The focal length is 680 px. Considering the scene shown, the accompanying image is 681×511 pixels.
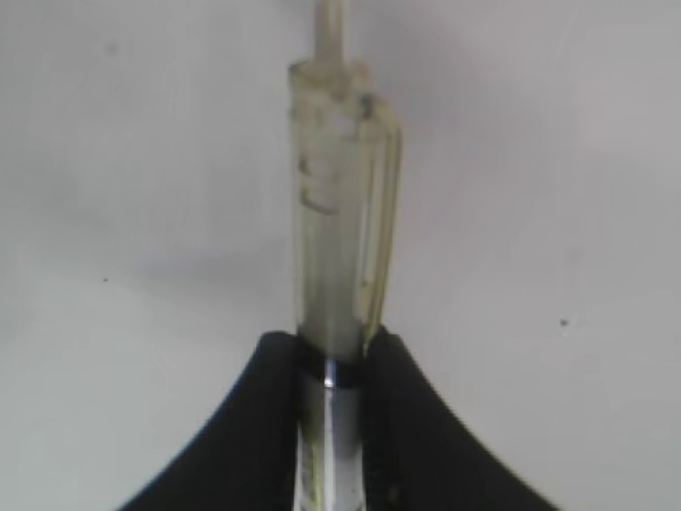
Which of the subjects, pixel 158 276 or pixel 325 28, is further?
pixel 158 276

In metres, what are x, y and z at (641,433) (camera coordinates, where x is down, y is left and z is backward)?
(0.046, -0.078, -0.186)

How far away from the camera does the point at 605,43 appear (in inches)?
5.25

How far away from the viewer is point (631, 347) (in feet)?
0.565

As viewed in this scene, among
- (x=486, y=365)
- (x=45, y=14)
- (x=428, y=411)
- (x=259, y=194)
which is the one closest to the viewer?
(x=428, y=411)

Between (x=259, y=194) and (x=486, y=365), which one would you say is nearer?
(x=259, y=194)

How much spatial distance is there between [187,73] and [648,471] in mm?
159

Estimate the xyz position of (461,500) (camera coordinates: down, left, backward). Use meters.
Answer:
(0.025, -0.012, -0.074)

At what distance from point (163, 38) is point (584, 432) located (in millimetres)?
142

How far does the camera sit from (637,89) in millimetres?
138

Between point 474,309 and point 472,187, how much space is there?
32 millimetres

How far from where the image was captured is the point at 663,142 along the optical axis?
14.5 centimetres

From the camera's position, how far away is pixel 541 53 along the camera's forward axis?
13.4 cm

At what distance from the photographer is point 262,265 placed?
0.156 metres

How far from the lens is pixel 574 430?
18.5 centimetres

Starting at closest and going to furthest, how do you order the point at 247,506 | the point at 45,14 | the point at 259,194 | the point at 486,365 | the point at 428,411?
the point at 247,506 → the point at 428,411 → the point at 45,14 → the point at 259,194 → the point at 486,365

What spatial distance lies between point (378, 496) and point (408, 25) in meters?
0.084

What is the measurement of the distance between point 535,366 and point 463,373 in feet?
0.058

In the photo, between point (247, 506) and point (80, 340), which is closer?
point (247, 506)

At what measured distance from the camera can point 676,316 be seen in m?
0.168

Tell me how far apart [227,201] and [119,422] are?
70 millimetres

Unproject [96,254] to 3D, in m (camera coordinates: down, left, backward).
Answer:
(0.000, 0.055, -0.153)

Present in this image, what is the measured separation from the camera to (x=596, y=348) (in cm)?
17.2
